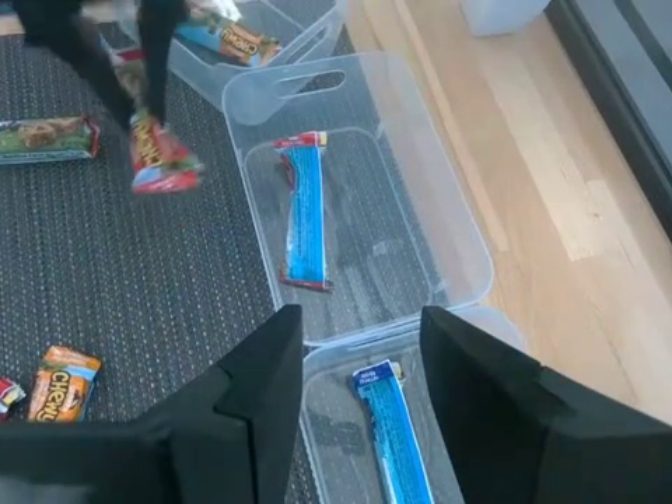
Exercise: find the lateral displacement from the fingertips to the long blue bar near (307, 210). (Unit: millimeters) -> left by 14
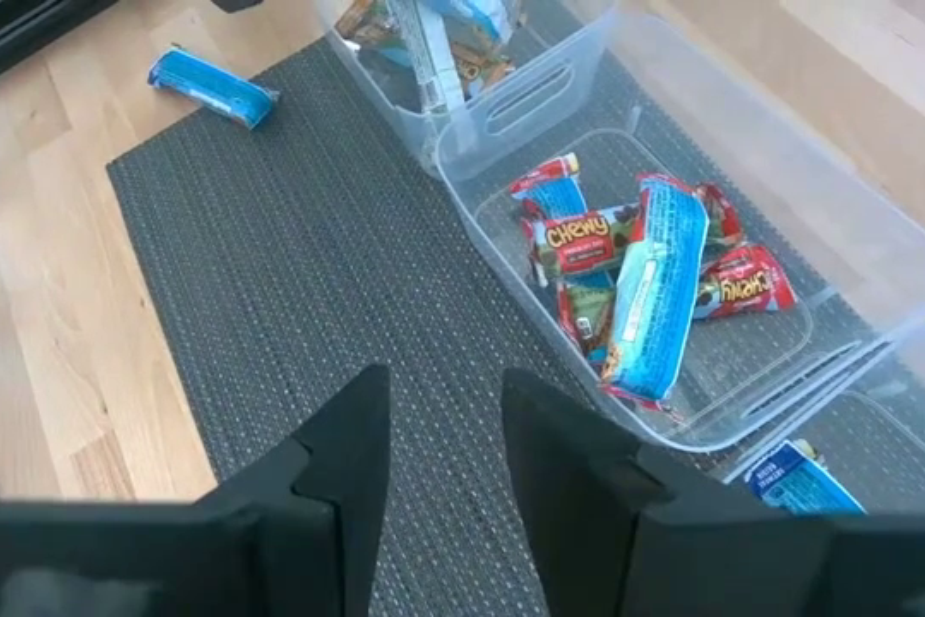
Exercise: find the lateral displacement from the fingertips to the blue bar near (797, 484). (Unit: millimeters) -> right by 180
